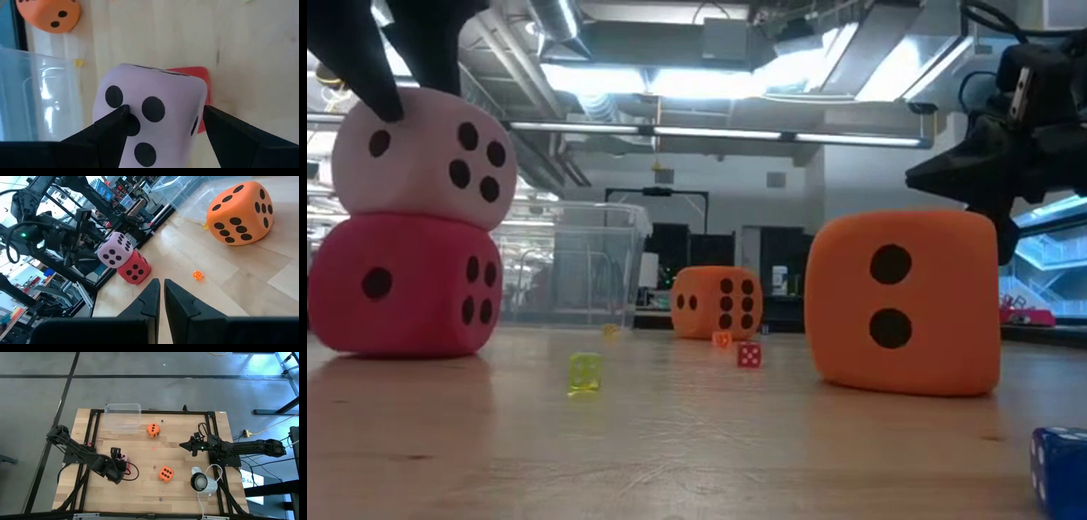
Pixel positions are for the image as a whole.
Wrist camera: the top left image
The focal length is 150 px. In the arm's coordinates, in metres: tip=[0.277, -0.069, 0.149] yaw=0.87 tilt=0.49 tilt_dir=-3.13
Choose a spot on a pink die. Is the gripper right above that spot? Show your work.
Pink die: at (150, 118)
Going straight down, the gripper lands at: (164, 112)
Gap right in the picture ≈ -0.007 m
Gap up in the picture ≈ -0.004 m
Picture right, in the arm's axes = (cos(yaw), sin(yaw)) = (cos(0.87), sin(0.87)) = (0.645, 0.764)
Picture up, in the arm's axes = (-sin(yaw), cos(yaw)) = (-0.764, 0.645)
Move = gap right × picture right + gap up × picture up = -0.007 × (0.645, 0.764) + (-0.004) × (-0.764, 0.645) = (-0.001, -0.008) m
New position = tip + move = (0.277, -0.069) + (-0.001, -0.008) = (0.276, -0.077) m
Distance to move = √((-0.001)² + (-0.008)²) = 0.008 m
Lined up (within 0.02 m)? 0.008 < 0.02, so yes
